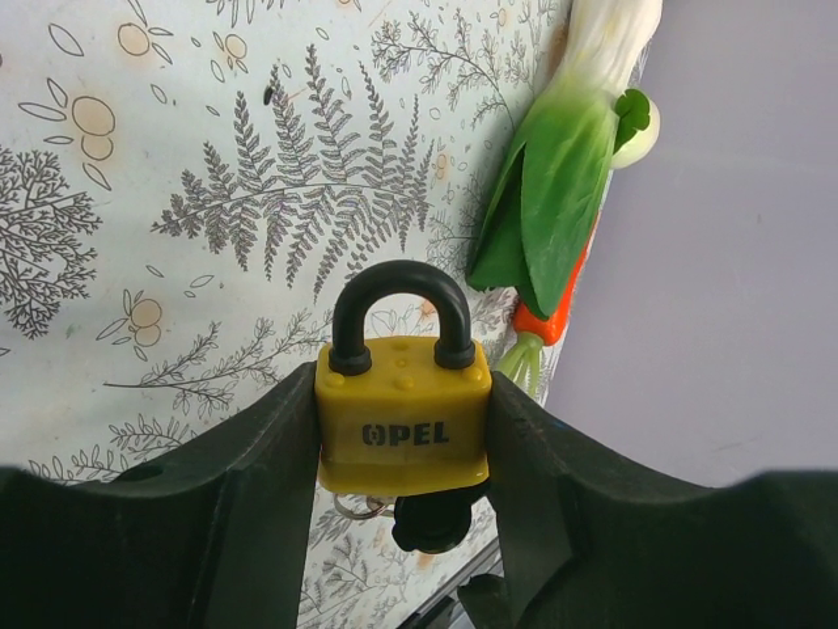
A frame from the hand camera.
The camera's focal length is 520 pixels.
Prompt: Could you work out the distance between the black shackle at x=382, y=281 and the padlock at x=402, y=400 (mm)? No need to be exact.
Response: Approximately 28 mm.

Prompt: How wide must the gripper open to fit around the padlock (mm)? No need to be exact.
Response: 42 mm or so.

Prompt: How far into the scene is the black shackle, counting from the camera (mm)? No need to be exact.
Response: Estimated at 114 mm.

